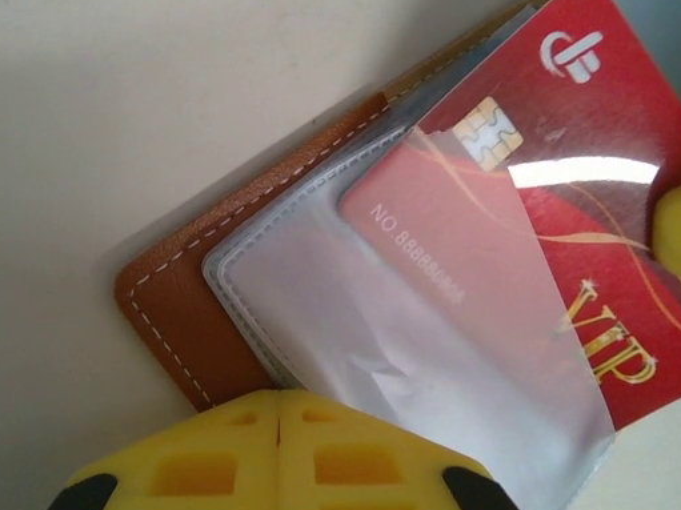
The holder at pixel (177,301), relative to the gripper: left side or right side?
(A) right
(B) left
(B) left
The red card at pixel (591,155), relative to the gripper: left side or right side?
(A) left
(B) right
(B) right
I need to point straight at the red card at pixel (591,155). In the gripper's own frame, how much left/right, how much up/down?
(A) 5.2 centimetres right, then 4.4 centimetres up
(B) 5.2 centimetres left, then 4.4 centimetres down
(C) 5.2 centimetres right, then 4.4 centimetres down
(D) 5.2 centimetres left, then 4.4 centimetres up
(A) 5.2 centimetres right, then 4.4 centimetres up
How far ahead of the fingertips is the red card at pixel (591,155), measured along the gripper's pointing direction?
1.4 centimetres.
